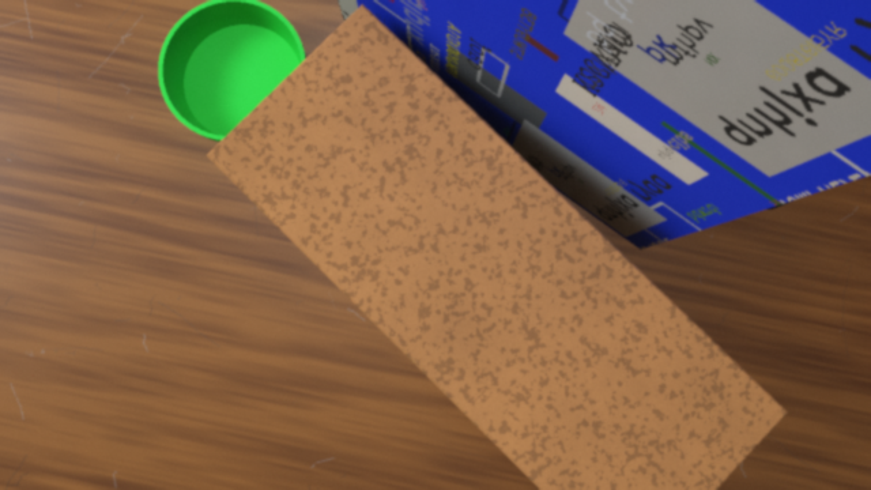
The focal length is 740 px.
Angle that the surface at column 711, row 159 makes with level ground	90°
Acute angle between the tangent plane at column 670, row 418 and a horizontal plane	0°
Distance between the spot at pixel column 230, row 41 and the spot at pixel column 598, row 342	21.9 centimetres
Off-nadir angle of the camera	6°
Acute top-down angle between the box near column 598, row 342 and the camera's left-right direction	45°
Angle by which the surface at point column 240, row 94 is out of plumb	90°
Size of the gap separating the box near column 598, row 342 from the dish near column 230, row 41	0.8 centimetres
